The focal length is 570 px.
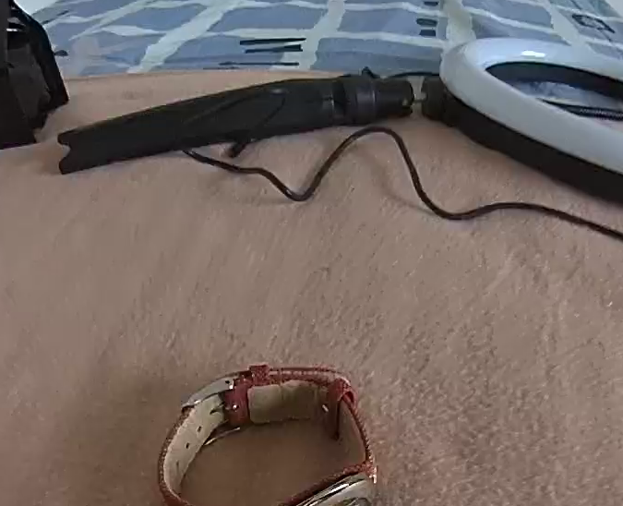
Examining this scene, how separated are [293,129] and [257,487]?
0.22 metres

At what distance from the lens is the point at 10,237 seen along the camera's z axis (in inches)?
10.31

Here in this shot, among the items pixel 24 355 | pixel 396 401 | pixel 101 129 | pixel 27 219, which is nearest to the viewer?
pixel 396 401

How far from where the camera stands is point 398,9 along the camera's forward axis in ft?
2.12

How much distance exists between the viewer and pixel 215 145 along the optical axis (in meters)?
0.32

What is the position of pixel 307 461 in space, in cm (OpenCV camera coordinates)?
(-0.1, 6.0, 15.7)

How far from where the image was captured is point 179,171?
30.0 cm

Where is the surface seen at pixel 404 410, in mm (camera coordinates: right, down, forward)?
(29, 48, 171)

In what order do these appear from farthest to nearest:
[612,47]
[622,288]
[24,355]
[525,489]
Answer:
[612,47]
[622,288]
[24,355]
[525,489]

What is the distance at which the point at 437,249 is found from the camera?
0.775ft

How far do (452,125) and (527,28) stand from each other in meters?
0.39

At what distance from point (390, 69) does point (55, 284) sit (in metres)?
0.33

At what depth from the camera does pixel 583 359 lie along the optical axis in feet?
0.61

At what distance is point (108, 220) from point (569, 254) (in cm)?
21.5

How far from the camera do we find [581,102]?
39.8cm

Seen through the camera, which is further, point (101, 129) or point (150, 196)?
point (101, 129)

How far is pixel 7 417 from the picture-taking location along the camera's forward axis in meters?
0.17

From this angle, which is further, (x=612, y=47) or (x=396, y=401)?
(x=612, y=47)

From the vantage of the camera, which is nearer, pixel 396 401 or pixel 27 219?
pixel 396 401

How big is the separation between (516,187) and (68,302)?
0.715ft

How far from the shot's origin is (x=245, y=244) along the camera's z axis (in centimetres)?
24.3

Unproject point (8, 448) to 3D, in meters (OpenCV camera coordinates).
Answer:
(-0.101, 0.060, 0.161)
